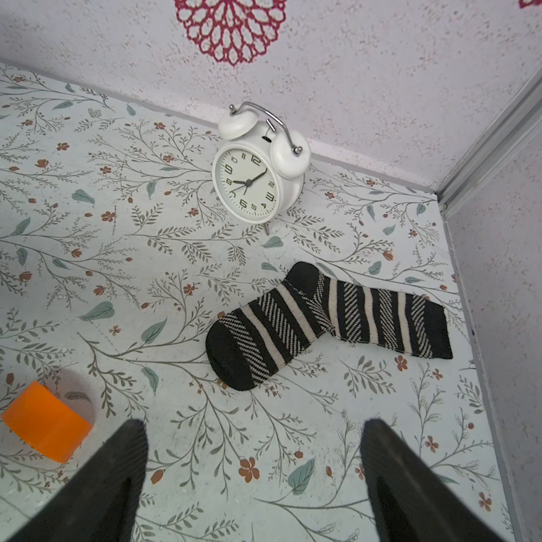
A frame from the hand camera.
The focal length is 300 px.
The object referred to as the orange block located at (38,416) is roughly 6.1 cm long.
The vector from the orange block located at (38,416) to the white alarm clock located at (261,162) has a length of 30.7 cm.
